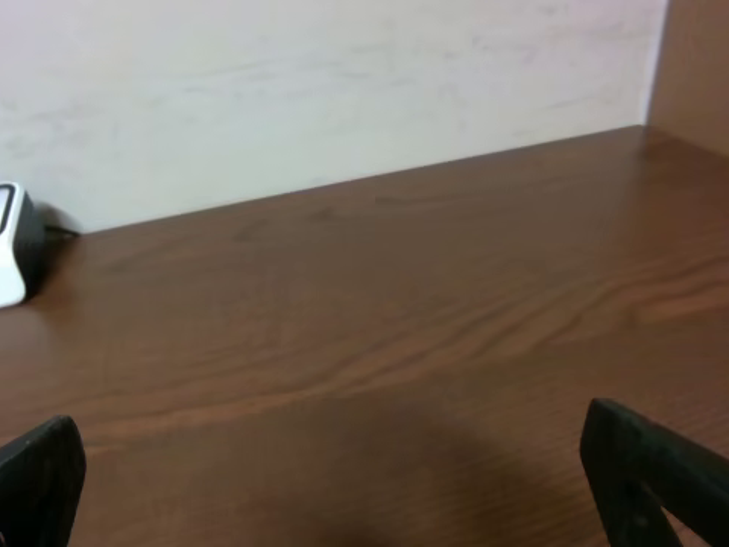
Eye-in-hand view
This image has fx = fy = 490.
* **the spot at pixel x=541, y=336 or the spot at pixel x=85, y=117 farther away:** spot at pixel x=85, y=117
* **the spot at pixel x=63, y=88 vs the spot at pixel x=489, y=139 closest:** spot at pixel x=63, y=88
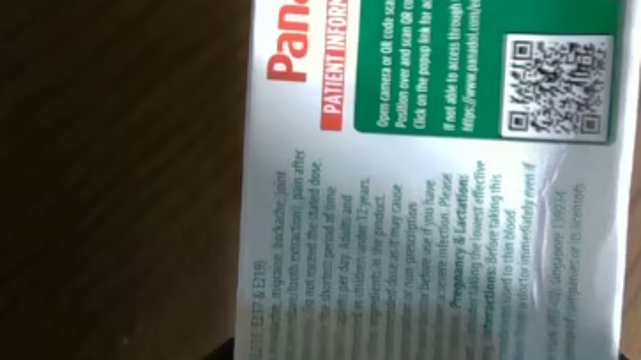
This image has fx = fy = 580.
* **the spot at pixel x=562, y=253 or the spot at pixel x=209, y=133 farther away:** spot at pixel x=209, y=133
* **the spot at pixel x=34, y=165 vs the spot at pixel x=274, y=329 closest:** spot at pixel x=274, y=329
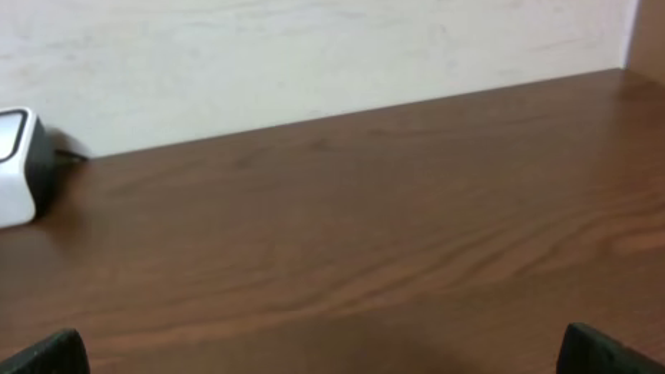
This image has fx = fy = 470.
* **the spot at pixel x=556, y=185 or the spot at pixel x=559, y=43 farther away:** spot at pixel x=559, y=43
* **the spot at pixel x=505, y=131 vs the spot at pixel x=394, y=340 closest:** spot at pixel x=394, y=340
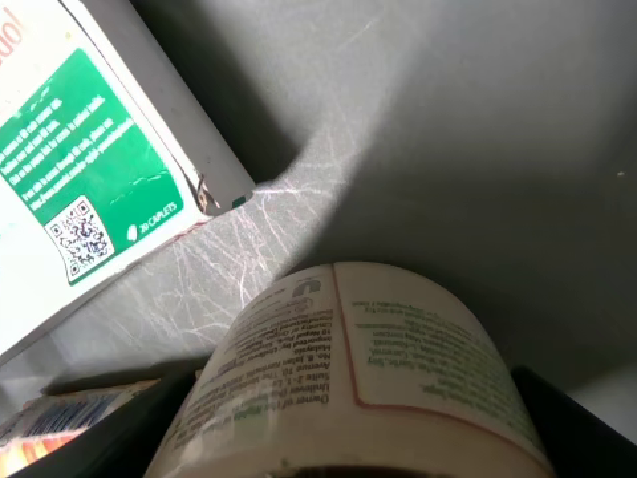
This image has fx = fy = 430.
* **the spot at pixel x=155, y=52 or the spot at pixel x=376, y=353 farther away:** spot at pixel x=155, y=52
